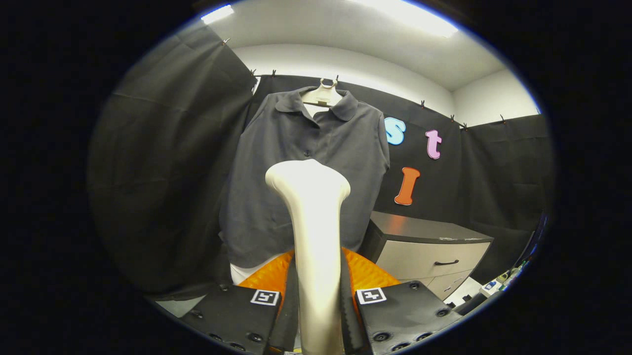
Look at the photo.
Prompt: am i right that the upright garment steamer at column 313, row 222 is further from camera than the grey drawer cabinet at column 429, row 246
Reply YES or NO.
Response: NO

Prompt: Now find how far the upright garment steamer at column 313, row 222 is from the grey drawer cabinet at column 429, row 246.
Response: about 412 mm

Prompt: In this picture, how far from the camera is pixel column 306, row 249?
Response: about 109 mm

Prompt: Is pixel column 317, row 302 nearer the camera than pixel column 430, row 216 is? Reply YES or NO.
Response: YES

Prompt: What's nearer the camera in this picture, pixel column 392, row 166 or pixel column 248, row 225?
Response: pixel column 248, row 225

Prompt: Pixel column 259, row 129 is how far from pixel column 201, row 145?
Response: about 593 mm

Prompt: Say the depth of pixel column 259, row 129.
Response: about 439 mm

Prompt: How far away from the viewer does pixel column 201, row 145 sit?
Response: about 733 mm

